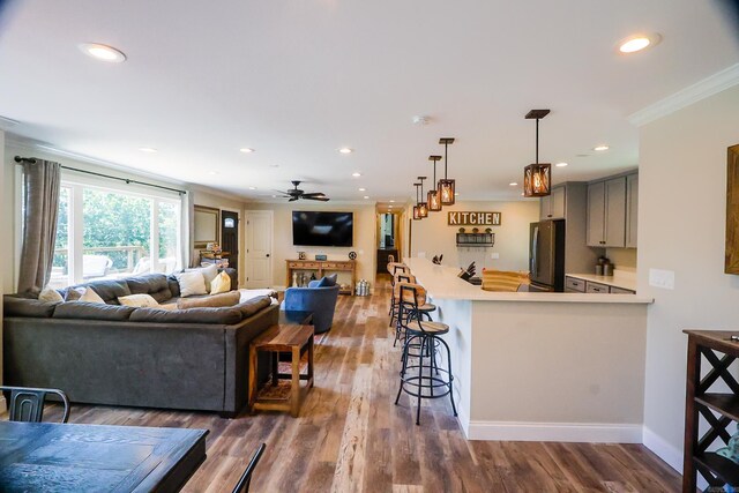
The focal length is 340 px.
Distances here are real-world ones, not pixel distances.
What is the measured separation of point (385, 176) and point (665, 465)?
13.2 feet

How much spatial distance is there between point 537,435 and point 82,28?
3520 millimetres

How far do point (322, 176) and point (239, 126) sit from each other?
2299 mm

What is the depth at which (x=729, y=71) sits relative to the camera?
5.75 ft

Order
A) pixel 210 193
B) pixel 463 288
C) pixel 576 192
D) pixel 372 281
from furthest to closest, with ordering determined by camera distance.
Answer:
pixel 372 281
pixel 210 193
pixel 576 192
pixel 463 288

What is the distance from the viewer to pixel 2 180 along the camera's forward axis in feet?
9.21

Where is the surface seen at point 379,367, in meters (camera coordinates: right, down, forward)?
(0.11, 1.35, 3.74)

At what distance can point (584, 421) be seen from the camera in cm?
244

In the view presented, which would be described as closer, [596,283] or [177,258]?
[596,283]

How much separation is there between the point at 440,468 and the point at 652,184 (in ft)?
7.77

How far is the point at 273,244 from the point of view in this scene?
338 inches

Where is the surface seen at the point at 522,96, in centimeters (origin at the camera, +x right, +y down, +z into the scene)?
(95, -94, 210)

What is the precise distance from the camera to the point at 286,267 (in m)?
8.31

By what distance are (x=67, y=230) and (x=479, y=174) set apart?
17.3 feet

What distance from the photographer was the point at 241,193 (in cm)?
731

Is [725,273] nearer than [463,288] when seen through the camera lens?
Yes

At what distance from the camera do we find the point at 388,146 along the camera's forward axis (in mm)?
3293

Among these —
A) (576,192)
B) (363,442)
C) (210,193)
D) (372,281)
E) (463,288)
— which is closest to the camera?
(363,442)

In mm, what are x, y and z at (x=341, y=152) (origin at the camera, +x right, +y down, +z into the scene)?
(-305, -1008, 3631)

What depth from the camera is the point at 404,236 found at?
8.99m

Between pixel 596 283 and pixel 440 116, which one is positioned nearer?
pixel 440 116

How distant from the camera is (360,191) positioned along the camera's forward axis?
6.65 metres

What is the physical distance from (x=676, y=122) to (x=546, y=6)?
1553 mm
